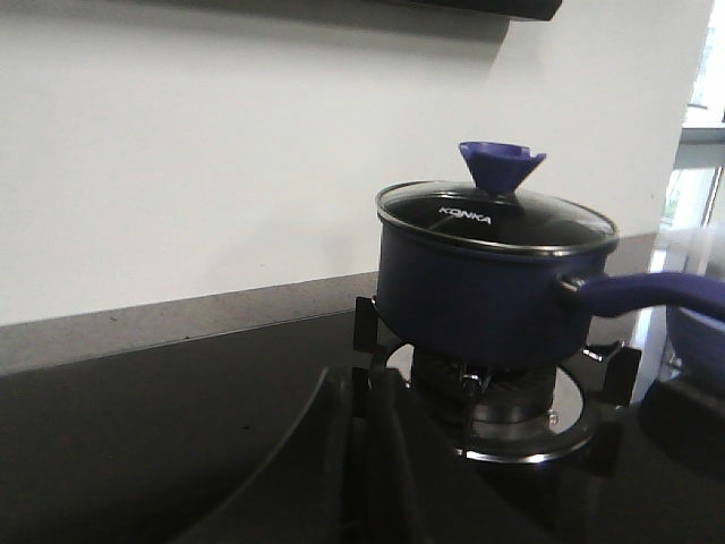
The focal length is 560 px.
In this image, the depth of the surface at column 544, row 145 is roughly seventy-five centimetres.
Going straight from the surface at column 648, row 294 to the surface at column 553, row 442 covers thirteen centimetres.
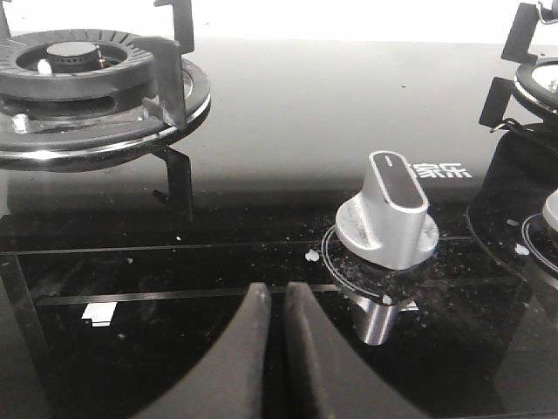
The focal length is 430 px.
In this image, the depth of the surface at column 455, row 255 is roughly nineteen centimetres.
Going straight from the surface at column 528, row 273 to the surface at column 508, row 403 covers seven centimetres.
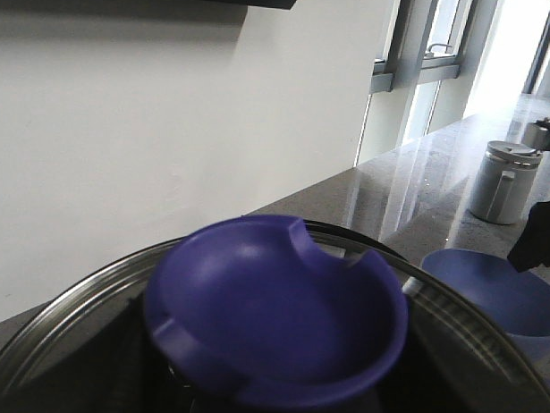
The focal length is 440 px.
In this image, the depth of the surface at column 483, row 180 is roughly seventy-four centimetres.
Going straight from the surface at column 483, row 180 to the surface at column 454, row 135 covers fifty-three centimetres.
